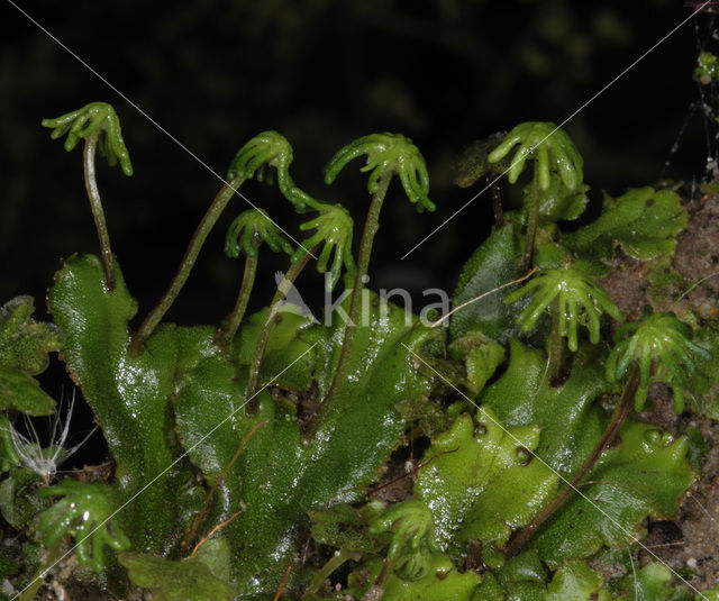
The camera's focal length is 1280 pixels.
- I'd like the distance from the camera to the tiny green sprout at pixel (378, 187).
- ~12.9 centimeters
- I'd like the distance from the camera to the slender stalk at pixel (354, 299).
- ~13.6 centimeters
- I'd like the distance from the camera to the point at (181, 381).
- ~14.2 centimeters
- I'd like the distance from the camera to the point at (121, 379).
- ~14.2 centimeters
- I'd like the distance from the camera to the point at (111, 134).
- ~13.3 centimeters
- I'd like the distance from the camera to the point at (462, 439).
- ~13.8 centimeters
